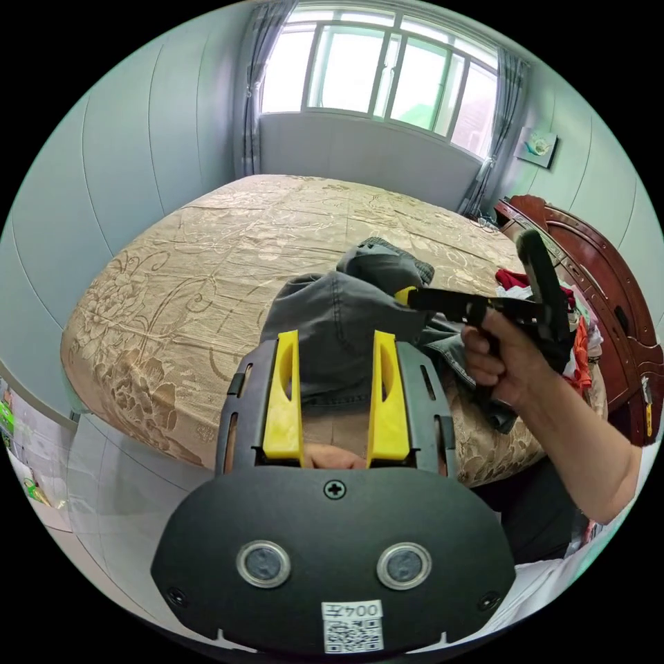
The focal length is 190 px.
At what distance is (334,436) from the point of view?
25.6cm

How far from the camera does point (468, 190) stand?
5.049 ft

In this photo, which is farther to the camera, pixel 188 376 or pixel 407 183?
pixel 407 183

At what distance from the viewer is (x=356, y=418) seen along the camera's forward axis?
276 mm

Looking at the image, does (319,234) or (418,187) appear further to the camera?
(418,187)

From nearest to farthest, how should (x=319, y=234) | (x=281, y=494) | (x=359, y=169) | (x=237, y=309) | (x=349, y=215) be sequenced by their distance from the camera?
(x=281, y=494)
(x=237, y=309)
(x=319, y=234)
(x=349, y=215)
(x=359, y=169)

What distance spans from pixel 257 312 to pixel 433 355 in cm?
34.5

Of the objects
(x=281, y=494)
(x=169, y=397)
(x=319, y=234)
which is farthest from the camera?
(x=319, y=234)

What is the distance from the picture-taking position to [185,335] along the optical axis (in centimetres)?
31.4

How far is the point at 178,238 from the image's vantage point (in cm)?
52.5

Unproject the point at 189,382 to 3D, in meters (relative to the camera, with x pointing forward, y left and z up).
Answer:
(0.264, 0.236, -0.074)

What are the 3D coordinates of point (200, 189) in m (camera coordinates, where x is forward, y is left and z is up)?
(1.239, 1.230, 1.369)

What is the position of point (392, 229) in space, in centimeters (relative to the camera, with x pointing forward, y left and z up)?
(72.7, -25.0, 45.2)

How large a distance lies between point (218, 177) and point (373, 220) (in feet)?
6.20

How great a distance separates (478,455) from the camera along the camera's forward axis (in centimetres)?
25.7

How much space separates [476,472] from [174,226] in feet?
3.96

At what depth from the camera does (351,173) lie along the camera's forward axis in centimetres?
163.3

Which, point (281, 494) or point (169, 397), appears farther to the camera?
point (169, 397)

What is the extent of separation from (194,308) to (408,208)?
1280 mm

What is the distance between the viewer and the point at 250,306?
386mm

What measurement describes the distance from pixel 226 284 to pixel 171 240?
0.43m

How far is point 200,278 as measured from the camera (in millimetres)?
416

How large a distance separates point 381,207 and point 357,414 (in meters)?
1.08
